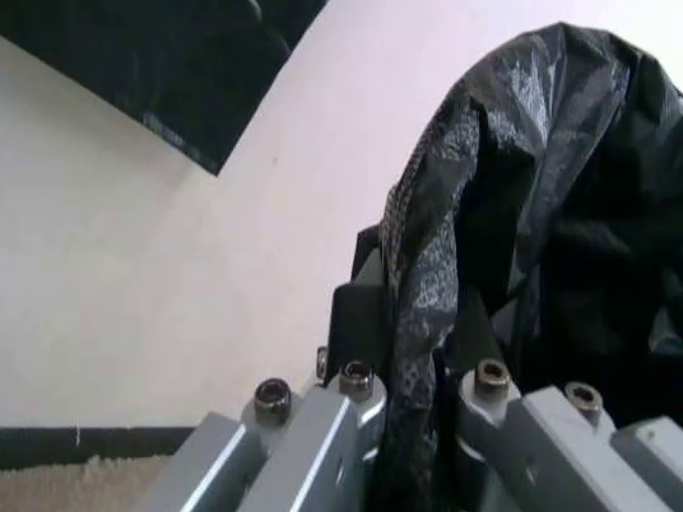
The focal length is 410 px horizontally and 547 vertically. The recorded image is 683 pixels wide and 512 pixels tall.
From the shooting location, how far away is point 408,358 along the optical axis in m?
0.094

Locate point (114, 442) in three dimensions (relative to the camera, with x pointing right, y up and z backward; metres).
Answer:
(-0.350, -0.216, -0.633)

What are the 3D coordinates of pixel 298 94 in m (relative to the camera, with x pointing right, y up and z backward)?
(-0.047, 0.133, -0.458)

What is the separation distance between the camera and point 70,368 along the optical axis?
0.508 m

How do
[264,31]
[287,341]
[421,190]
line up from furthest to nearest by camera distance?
[287,341]
[264,31]
[421,190]

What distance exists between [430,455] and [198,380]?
656mm

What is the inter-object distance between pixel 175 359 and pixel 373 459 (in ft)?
1.935

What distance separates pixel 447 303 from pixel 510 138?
0.150ft

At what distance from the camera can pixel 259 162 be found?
1.589ft

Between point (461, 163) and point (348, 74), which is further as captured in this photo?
point (348, 74)

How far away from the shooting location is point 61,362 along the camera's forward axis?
0.495 m

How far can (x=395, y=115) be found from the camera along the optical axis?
1.862ft

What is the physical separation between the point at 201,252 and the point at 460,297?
0.455 m

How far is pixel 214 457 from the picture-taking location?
7.3 centimetres

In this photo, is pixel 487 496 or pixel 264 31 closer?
pixel 487 496

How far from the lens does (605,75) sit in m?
0.133

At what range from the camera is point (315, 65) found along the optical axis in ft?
1.471

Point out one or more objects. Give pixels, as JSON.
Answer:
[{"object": "film", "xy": [423, 287]}]
